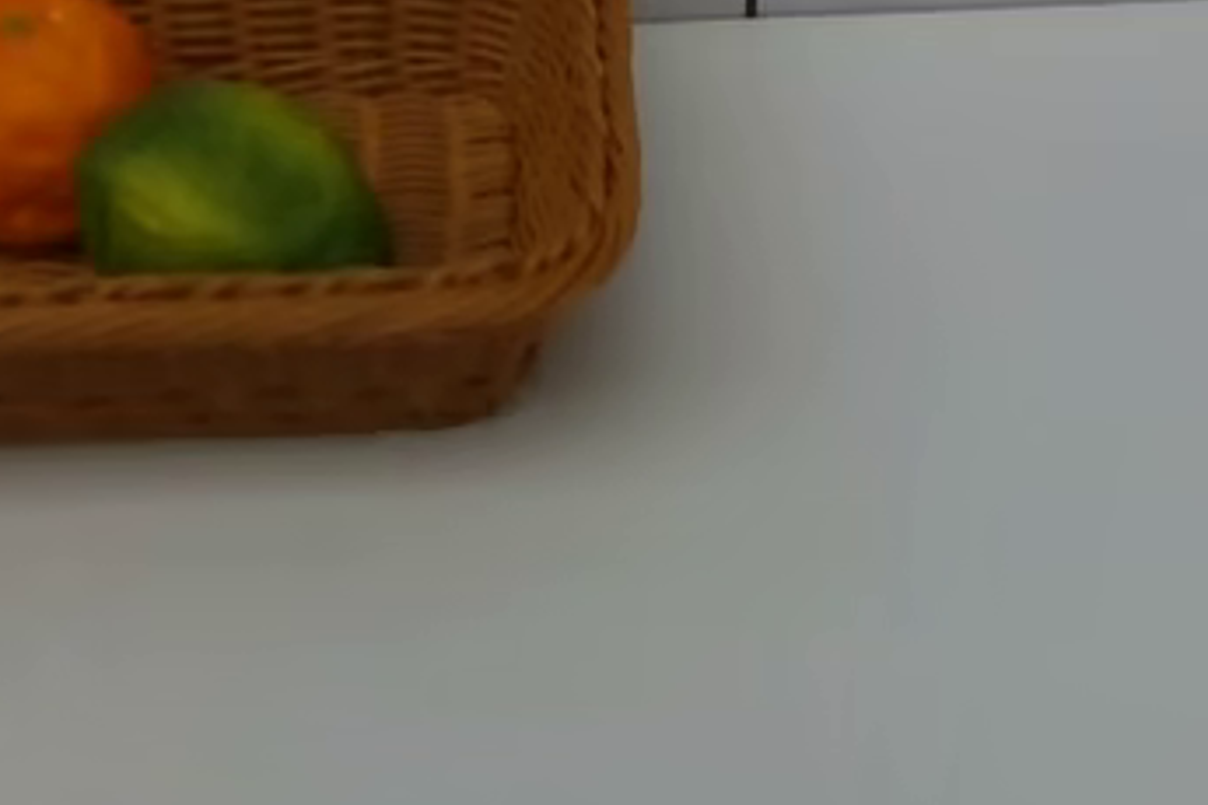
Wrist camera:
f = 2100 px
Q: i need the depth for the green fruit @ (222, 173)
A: About 50.6 cm
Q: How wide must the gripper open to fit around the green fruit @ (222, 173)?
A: About 6.9 cm
